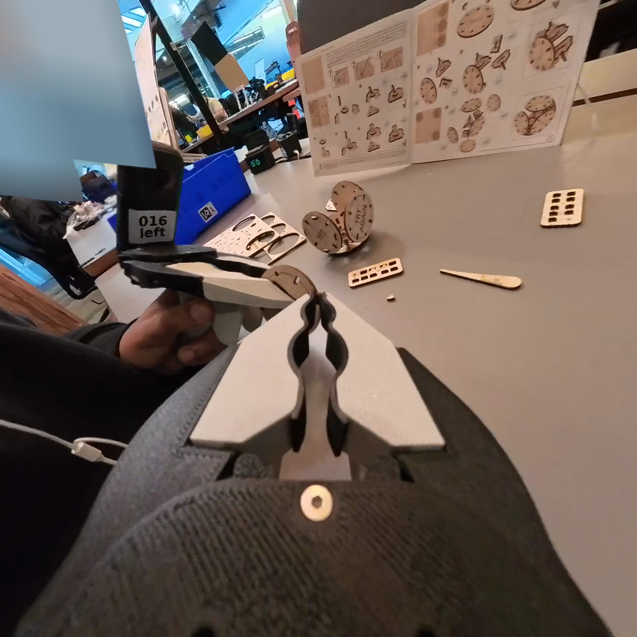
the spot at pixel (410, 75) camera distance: 362 mm
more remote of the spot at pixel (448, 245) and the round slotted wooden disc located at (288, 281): the spot at pixel (448, 245)
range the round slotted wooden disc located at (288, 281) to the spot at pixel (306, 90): 430 mm
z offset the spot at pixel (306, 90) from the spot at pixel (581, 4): 184 mm
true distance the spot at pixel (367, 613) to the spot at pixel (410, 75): 506 mm
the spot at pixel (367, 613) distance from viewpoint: 38 mm
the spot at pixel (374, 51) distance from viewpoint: 364 mm
